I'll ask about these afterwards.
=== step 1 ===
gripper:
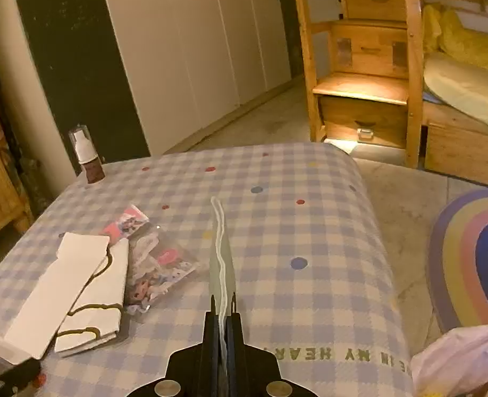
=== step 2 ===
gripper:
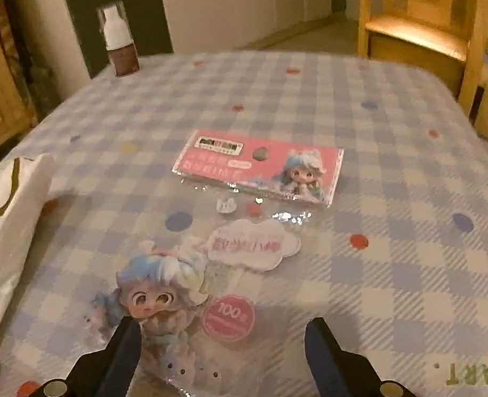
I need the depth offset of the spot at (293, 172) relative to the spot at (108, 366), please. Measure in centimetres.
11.8 cm

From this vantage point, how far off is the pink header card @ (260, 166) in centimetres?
20.1 cm

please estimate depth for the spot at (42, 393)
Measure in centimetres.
6.1 cm

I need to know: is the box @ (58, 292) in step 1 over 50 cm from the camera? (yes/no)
No

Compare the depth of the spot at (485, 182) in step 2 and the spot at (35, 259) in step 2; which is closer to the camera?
The spot at (35, 259) in step 2

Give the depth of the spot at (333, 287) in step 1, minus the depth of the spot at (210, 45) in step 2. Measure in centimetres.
-111.6 cm

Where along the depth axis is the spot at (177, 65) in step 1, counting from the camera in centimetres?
148.6 cm

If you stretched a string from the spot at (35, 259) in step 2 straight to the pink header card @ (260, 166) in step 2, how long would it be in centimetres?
14.7 cm

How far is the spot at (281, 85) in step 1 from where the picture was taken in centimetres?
237.1 cm

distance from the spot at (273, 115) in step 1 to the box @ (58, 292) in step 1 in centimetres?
178.5 cm

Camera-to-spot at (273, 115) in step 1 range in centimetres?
192.6 cm

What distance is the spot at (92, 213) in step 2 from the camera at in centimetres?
18.4 cm

